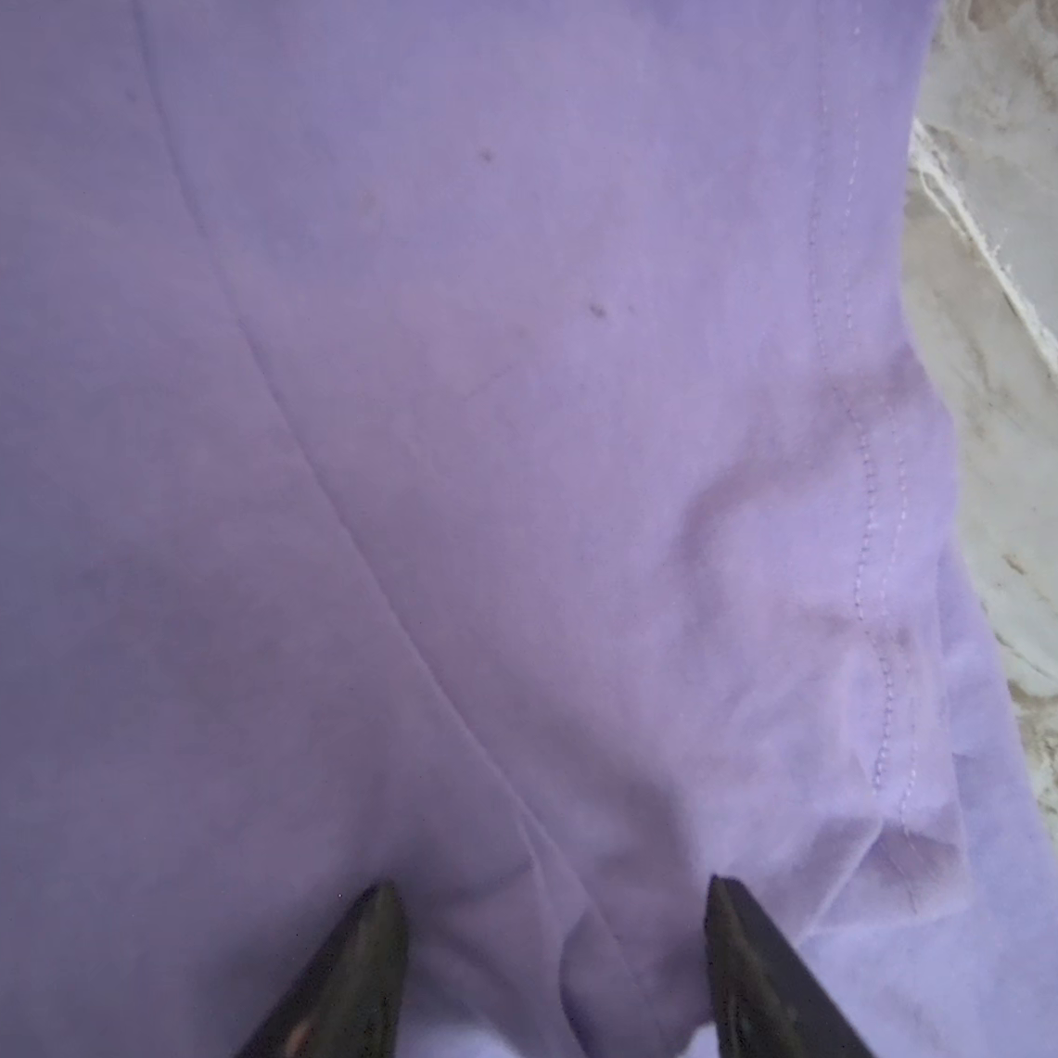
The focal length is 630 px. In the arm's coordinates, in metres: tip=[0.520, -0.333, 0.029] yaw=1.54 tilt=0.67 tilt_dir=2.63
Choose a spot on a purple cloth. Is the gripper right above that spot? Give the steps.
Purple cloth: pixel (314, 443)
Where the gripper would land: (532, 906)
Offset right in the image ~ -0.035 m
Offset up in the image ~ 0.068 m
Image right, in the arm's axes = (cos(yaw), sin(yaw)) = (cos(1.54), sin(1.54)) = (0.031, 1.000)
Image up, in the arm's axes = (-sin(yaw), cos(yaw)) = (-1.000, 0.031)
Move = offset right * image right + offset up * image up = -0.035 * (0.031, 1.000) + 0.068 * (-1.000, 0.031) = (-0.069, -0.033) m
Goal = tip + move = (0.520, -0.333) + (-0.069, -0.033) = (0.451, -0.366) m
Distance to move = sqrt((-0.069)**2 + (-0.033)**2) = 0.076 m
Lined up (within 0.02 m)? 0.076 >= 0.02, so no
